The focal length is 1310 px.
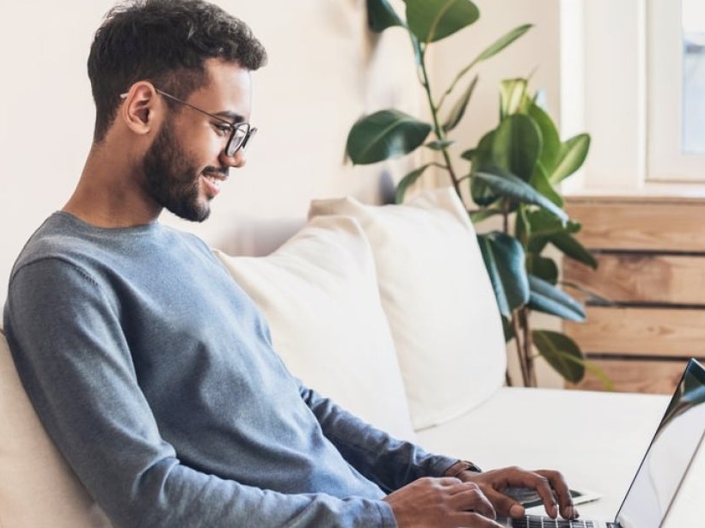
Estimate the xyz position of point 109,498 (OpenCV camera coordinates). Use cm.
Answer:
(-22, 21, 118)

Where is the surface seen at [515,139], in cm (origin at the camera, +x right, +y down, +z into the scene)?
(34, -26, 270)

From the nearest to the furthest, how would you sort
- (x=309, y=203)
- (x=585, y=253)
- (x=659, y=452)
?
1. (x=659, y=452)
2. (x=309, y=203)
3. (x=585, y=253)

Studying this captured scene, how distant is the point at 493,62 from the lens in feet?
10.3

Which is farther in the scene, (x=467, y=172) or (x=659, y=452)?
(x=467, y=172)

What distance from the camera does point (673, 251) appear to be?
303 cm

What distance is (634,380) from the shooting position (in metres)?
3.09

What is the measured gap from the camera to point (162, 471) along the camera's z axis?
3.89 feet

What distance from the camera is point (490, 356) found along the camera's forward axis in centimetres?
244

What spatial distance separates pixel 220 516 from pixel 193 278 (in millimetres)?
275

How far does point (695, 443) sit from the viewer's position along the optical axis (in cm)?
158

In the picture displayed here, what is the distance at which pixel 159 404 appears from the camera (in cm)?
130

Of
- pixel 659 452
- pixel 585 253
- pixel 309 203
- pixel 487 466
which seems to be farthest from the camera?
pixel 585 253

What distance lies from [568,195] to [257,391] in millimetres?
1828

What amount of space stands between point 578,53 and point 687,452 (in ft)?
6.09

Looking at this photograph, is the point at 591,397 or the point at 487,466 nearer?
the point at 487,466

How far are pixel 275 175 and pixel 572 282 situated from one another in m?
1.09

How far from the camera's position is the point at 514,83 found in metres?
2.85

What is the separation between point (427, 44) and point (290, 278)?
1060 millimetres

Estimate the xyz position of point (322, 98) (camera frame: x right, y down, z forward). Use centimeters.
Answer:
(-6, -31, 247)

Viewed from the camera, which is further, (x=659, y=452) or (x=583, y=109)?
(x=583, y=109)

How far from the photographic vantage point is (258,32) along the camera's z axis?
7.08 feet

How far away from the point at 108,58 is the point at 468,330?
1.17 m
